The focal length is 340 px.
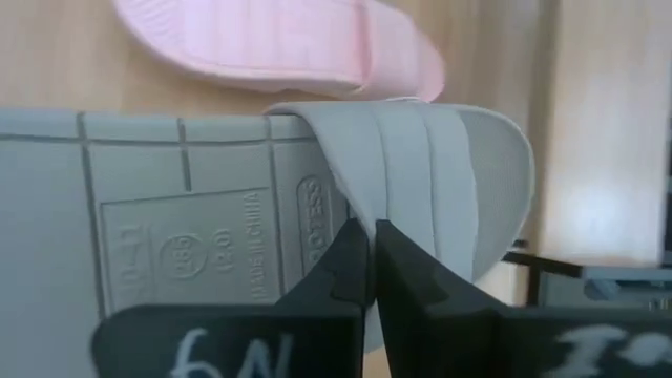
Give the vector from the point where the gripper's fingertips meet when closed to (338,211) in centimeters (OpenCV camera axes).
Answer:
(-0.9, -1.1, 0.7)

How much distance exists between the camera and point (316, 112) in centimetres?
11.2

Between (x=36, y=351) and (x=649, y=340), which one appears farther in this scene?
(x=36, y=351)

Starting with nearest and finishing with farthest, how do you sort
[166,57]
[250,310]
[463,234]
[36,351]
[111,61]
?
[250,310] → [36,351] → [463,234] → [166,57] → [111,61]

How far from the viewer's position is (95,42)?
27.2 centimetres

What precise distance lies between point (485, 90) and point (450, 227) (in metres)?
0.393

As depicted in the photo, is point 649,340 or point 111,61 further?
point 111,61

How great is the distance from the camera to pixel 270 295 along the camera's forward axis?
0.112m

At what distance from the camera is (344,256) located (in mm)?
79

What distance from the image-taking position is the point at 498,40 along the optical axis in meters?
0.466

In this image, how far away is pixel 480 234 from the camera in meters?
0.140

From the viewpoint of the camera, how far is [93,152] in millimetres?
95

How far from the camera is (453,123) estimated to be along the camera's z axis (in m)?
0.133

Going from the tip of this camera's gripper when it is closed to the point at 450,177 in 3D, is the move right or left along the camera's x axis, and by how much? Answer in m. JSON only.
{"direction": "right", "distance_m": 0.033}

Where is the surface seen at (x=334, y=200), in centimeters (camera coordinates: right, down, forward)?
(0.0, 0.4, 11.6)

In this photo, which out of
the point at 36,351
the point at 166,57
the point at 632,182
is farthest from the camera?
the point at 632,182

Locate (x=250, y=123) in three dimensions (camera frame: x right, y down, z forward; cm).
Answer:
(-2.6, -2.1, 10.7)

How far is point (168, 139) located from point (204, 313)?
0.078 meters

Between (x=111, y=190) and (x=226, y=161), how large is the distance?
3.3cm

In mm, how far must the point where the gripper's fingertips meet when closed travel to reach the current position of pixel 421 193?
28

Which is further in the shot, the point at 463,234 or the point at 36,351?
the point at 463,234

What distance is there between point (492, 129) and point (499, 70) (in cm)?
38.3

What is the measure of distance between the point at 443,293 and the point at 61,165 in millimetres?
104

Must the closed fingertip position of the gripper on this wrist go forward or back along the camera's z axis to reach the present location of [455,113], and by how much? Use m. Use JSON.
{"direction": "forward", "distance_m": 0.026}

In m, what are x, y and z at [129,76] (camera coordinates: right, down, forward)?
(-0.171, -0.094, 0.282)

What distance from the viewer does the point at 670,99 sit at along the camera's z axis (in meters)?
0.372

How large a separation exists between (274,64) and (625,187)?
14.22 inches
